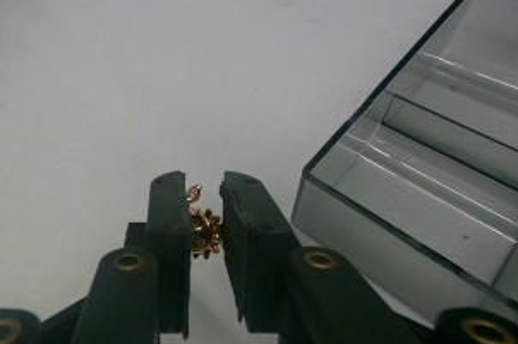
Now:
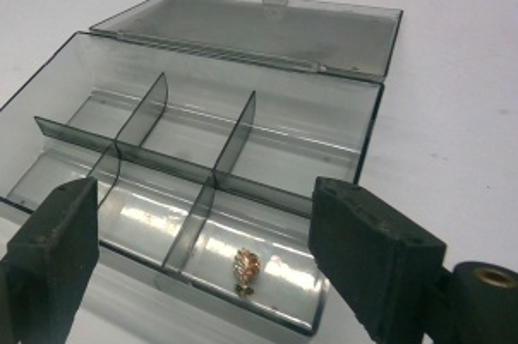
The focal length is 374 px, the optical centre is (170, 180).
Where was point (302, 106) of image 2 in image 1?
out of view
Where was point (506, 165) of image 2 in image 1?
out of view
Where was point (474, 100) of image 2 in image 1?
out of view
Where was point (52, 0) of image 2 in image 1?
out of view
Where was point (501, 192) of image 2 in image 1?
out of view
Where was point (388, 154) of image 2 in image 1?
out of view
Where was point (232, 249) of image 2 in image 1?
out of view
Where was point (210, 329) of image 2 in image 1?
out of view
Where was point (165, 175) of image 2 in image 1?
out of view
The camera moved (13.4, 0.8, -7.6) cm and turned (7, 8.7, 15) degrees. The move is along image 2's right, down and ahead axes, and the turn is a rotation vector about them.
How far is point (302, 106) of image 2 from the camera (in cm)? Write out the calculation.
In image 1: out of view, so can't triangulate
Depth by eye ≈ 21.2 cm
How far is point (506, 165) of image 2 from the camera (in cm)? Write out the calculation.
In image 1: out of view, so can't triangulate
Depth by eye ≈ 18.8 cm
